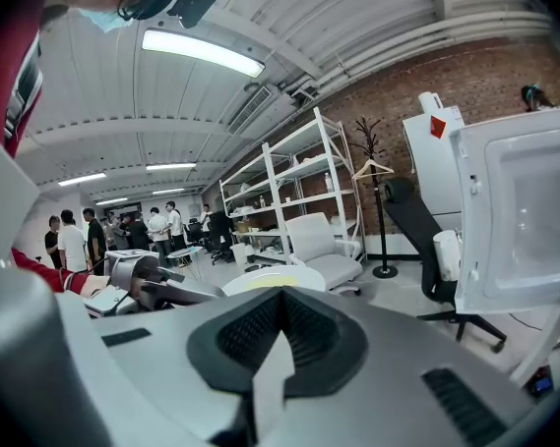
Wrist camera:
I'd like the distance from the camera to the spot at 325,157. Reply in plain English. -> Looking through the camera, the spot at 325,157 is about 137 centimeters away.
Give me the range from the camera to the spot at 204,168. Reply in plain English. -> The z-distance from the camera to the spot at 204,168 is 425 centimeters.
I need to know if the spot at 256,261 is closer than 600 centimeters to the camera. Yes or no? -> yes
